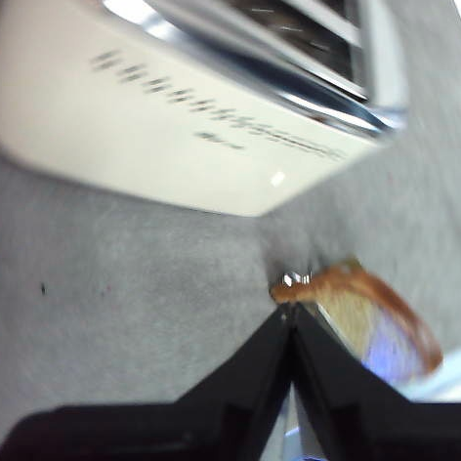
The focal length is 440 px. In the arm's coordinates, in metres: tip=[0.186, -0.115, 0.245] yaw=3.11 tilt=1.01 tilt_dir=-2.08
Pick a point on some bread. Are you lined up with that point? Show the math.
Bread: at (375, 319)
Going straight down, the gripper lands at: (85, 412)
Offset right in the image ≈ 0.222 m
Offset up in the image ≈ 0.085 m
Image right, in the arm's axes = (cos(yaw), sin(yaw)) = (cos(3.11), sin(3.11)) = (-1.000, 0.032)
Image up, in the arm's axes = (-sin(yaw), cos(yaw)) = (-0.032, -1.000)
Move = offset right × image right + offset up × image up = 0.222 × (-1.000, 0.032) + 0.085 × (-0.032, -1.000) = (-0.225, -0.078) m
Target = tip + move = (0.186, -0.115) + (-0.225, -0.078) = (-0.039, -0.193) m
Distance to move = √((-0.225)² + (-0.078)²) = 0.238 m
Lined up (within 0.02 m)? 0.238 ≥ 0.02, so no
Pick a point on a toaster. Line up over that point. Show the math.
Toaster: at (166, 118)
Going straight down, the gripper lands at: (85, 412)
Offset right in the image ≈ -0.017 m, ignoring height (the point only appears right of the landing spot because of the viewpoint)
Offset up in the image ≈ 0.141 m
Image right, in the arm's axes = (cos(yaw), sin(yaw)) = (cos(3.11), sin(3.11)) = (-1.000, 0.032)
Image up, in the arm's axes = (-sin(yaw), cos(yaw)) = (-0.032, -1.000)
Move = offset right × image right + offset up × image up = -0.017 × (-1.000, 0.032) + 0.141 × (-0.032, -1.000) = (0.012, -0.142) m
Target = tip + move = (0.186, -0.115) + (0.012, -0.142) = (0.198, -0.257) m
Distance to move = √(0.012² + (-0.142)²) = 0.143 m
Lined up before the move (within 0.02 m)? 0.143 ≥ 0.02, so no
